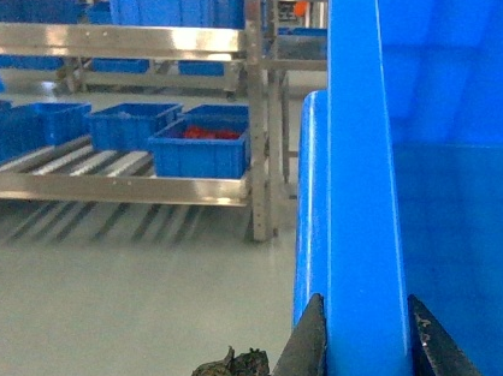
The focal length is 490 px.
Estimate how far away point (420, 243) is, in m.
0.280
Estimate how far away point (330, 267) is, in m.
0.097
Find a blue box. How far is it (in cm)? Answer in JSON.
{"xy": [179, 157], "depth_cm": 176.9}
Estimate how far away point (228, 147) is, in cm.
173.6
